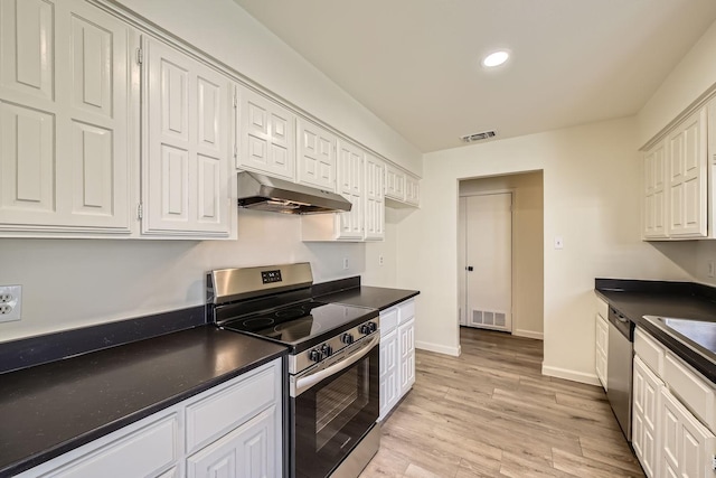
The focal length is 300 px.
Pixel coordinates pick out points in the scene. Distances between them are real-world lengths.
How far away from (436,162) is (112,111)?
3324 mm

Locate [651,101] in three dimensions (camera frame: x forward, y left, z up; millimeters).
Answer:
(2412, -2388, 1119)

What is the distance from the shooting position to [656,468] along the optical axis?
5.00 feet

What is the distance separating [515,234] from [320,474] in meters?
4.03

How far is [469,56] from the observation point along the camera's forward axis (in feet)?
6.13

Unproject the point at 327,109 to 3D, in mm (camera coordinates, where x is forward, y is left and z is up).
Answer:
(2102, 218, 919)

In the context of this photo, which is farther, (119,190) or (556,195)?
(556,195)

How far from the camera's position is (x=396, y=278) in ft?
13.1

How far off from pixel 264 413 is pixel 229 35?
69.8 inches

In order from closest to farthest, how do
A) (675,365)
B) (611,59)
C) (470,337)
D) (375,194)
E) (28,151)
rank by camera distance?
(28,151), (675,365), (611,59), (375,194), (470,337)

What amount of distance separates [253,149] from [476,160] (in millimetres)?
2774

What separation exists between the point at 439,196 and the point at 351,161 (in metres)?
1.70

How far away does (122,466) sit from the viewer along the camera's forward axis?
0.83 m

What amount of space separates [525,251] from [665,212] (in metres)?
2.08

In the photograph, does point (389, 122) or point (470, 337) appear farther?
point (470, 337)

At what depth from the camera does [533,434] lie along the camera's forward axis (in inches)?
85.5

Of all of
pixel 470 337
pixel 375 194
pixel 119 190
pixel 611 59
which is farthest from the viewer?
pixel 470 337

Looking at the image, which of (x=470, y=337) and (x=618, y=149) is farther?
(x=470, y=337)

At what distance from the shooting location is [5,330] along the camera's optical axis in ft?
3.43

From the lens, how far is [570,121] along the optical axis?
9.39 feet

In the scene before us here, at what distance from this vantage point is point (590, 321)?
2.94m

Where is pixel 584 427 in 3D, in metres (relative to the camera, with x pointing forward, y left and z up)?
(2.26, -1.72, -1.43)

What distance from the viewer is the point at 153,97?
1188mm
